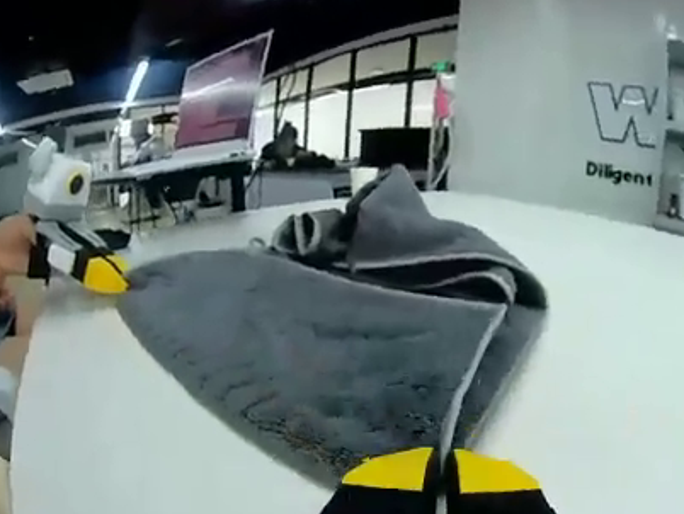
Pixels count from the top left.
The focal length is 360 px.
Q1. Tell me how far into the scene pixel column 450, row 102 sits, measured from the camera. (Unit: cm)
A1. 260.0 cm

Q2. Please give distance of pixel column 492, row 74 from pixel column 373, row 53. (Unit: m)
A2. 2.079 m

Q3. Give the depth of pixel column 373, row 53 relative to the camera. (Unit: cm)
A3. 396.8 cm

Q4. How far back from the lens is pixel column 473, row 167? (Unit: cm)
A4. 261.6 cm

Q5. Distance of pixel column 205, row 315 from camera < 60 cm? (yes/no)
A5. Yes

